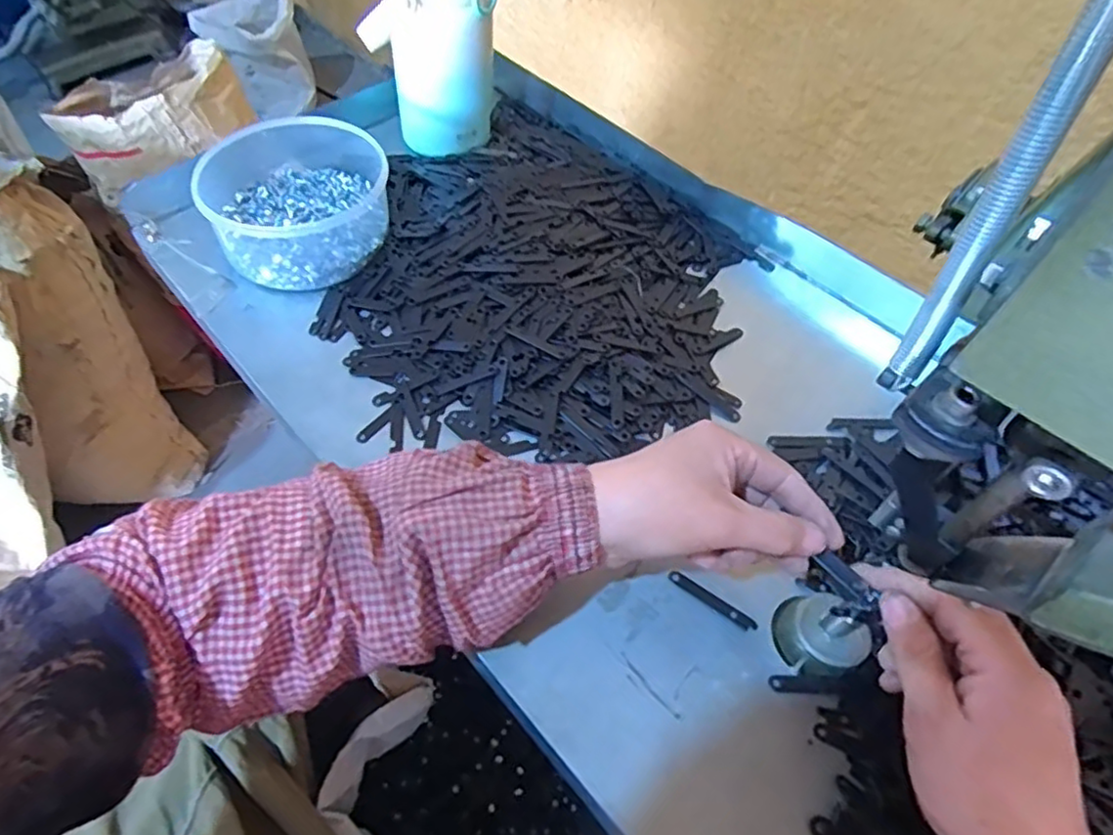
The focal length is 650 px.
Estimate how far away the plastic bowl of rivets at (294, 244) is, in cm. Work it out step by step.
Endpoints: (190, 193), (387, 193)
Physical size ≈ 16.8 cm
Size in the image = 387 − 190 = 197 px
Distance from the camera = focal length × physical size ÷ size in the image = 650 × 16.8 ÷ 197 = 55.4 cm
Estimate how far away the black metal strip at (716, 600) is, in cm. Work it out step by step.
Endpoints: (670, 573), (755, 629)
Physical size ≈ 5.9 cm
Size in the image = √((755 − 670)² + (629 − 573)²) = 102 px
Distance from the camera = focal length × physical size ÷ size in the image = 650 × 5.9 ÷ 102 = 37.6 cm
